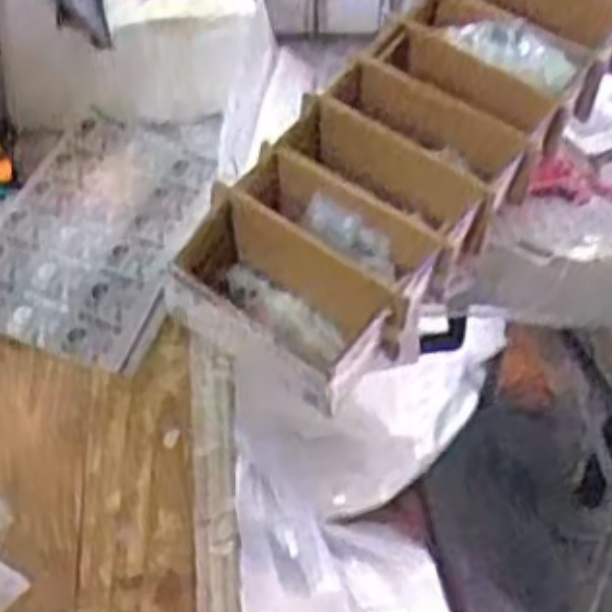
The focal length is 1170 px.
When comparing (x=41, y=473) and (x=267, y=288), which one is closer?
(x=41, y=473)

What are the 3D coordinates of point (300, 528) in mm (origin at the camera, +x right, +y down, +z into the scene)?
(-6, 220, 1174)

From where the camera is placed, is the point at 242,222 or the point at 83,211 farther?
the point at 83,211

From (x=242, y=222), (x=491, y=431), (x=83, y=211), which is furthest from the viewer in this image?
(x=491, y=431)

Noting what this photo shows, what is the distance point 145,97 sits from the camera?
3.561 feet

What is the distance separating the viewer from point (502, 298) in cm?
101.9

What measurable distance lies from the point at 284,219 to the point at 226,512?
242 millimetres

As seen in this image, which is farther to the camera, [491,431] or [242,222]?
[491,431]

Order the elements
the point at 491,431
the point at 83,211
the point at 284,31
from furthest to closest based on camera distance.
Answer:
the point at 491,431 > the point at 284,31 > the point at 83,211

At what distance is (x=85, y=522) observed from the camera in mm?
783

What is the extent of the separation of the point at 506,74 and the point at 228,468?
42.9 cm

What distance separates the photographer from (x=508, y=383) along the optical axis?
6.626ft

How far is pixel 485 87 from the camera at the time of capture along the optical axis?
1.00 metres

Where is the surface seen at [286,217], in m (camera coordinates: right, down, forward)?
(-0.015, -0.070, 0.927)

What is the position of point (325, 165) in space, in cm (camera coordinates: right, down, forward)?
(1.5, -11.4, 94.8)

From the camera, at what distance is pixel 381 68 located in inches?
38.79

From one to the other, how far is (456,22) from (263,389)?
17.33 inches

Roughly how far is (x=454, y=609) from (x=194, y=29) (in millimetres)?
903

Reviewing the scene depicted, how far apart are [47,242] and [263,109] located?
27.5 centimetres

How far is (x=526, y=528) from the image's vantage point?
171.5 centimetres

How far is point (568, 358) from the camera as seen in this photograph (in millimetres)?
2106

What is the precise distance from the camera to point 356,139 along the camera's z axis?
3.156 feet

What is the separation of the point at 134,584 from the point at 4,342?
0.25m
